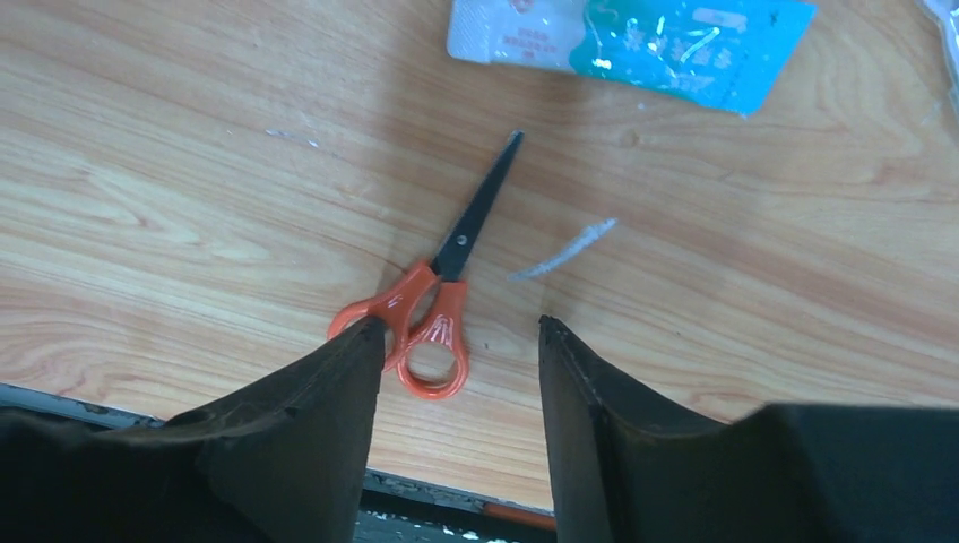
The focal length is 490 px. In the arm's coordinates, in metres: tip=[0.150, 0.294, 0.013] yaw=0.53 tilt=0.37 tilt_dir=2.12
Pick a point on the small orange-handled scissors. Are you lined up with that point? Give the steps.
Small orange-handled scissors: at (390, 306)
Going straight down, the gripper lands at: (455, 327)
Gap right in the picture ≈ -0.020 m
Gap up in the picture ≈ 0.008 m
Picture right, in the arm's axes = (cos(yaw), sin(yaw)) = (cos(0.53), sin(0.53)) = (0.863, 0.506)
Picture up, in the arm's axes = (-sin(yaw), cos(yaw)) = (-0.506, 0.863)
Move = gap right × picture right + gap up × picture up = -0.020 × (0.863, 0.506) + 0.008 × (-0.506, 0.863) = (-0.021, -0.003) m
Goal = tip + move = (0.150, 0.294) + (-0.021, -0.003) = (0.129, 0.291) m
Length of the move = √((-0.021)² + (-0.003)²) = 0.021 m
Lined up (within 0.02 m)? 0.021 ≥ 0.02, so no
